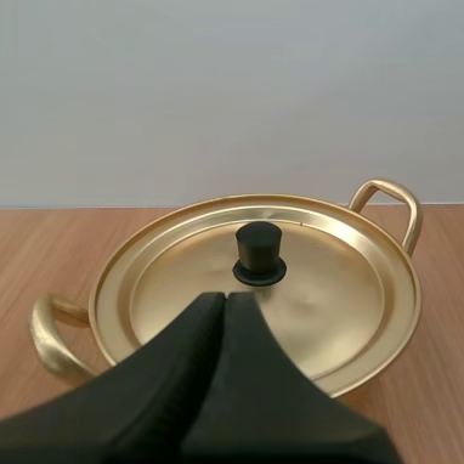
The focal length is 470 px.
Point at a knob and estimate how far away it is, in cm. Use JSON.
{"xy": [259, 266], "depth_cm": 23.1}
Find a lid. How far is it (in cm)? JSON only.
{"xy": [334, 283], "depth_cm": 24.1}
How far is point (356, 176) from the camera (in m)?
0.429
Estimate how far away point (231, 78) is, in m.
0.382
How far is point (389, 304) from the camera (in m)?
0.228
